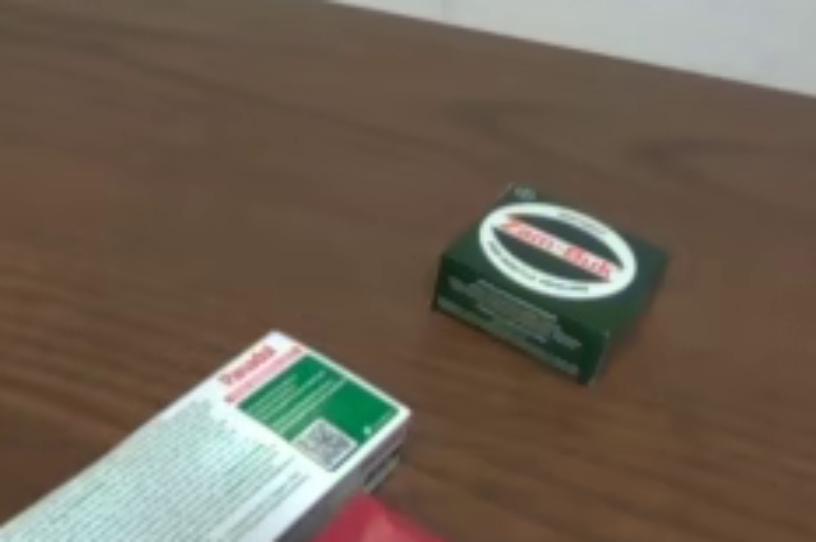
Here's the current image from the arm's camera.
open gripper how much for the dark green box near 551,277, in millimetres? about 65 mm
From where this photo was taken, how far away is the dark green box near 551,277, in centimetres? about 38.5 cm
